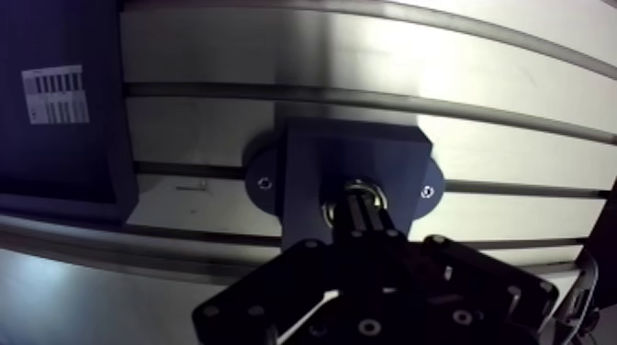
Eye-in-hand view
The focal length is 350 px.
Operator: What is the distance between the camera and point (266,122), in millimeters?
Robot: That's 191 mm.
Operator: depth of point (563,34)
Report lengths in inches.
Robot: Depth: 6 in.
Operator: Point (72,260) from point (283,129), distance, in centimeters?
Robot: The distance is about 20 cm.
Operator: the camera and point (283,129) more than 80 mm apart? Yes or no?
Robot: yes
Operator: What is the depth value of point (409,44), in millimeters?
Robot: It's about 169 mm away.
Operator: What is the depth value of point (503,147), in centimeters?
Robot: 20 cm or so.
